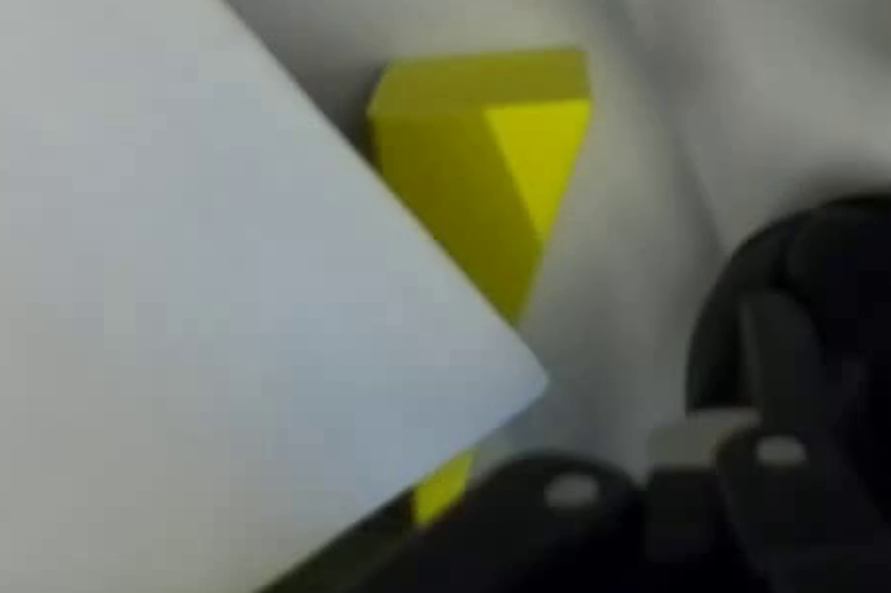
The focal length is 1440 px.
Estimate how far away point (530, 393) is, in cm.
15.7
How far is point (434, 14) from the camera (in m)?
0.18
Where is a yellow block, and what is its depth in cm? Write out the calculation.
Location: (475, 118)
Edge pixels: (371, 125), (564, 192)
Size in the image = sqrt((564 - 371)^2 + (192 - 125)^2) = 204 px
Real size: about 2.3 cm
Distance = focal length * real size / size in the image = 1440 * 2.3 / 204 = 16.2 cm
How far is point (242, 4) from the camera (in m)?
0.18
